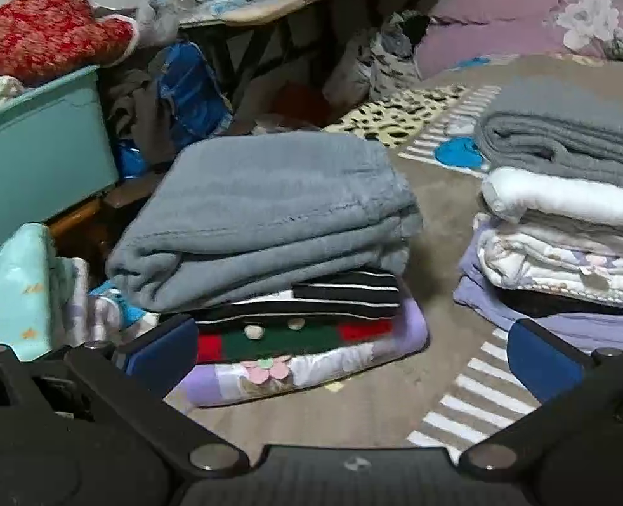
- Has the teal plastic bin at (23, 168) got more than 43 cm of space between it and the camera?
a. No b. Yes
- b
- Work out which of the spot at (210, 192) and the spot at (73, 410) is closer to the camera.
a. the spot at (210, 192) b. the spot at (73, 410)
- b
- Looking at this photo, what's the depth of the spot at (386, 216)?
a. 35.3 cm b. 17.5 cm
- a
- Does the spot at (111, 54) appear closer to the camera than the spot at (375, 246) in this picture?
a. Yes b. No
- b
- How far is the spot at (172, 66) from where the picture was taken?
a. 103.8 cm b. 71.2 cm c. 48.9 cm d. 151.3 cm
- a
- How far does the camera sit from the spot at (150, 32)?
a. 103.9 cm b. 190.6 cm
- a
